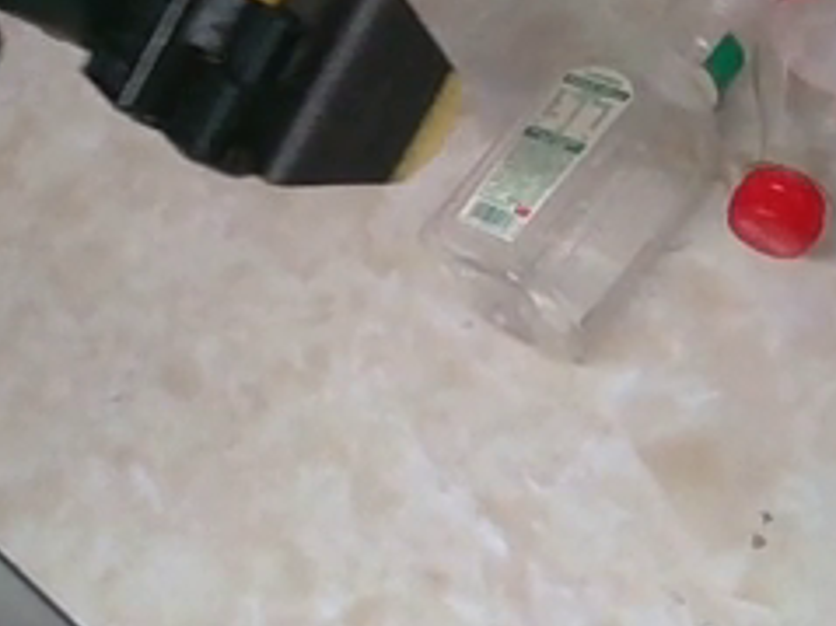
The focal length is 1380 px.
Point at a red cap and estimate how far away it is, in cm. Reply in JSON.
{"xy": [778, 215], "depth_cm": 44.5}
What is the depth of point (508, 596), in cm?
45.0
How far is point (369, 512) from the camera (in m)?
0.49
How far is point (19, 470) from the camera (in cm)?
58.7
